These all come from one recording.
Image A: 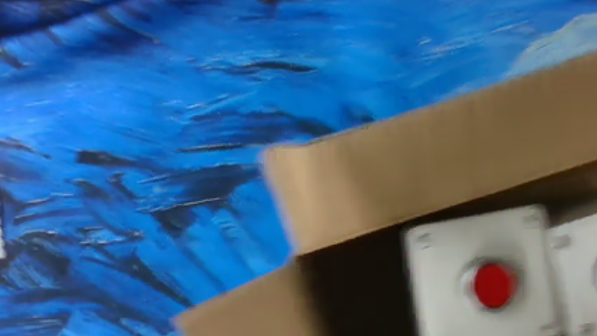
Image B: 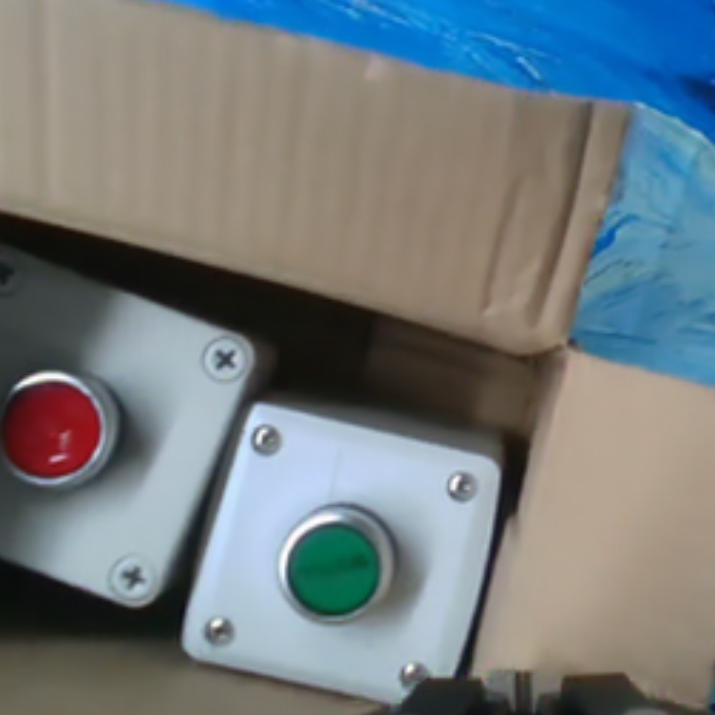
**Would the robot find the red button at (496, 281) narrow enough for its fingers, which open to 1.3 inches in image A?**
Yep

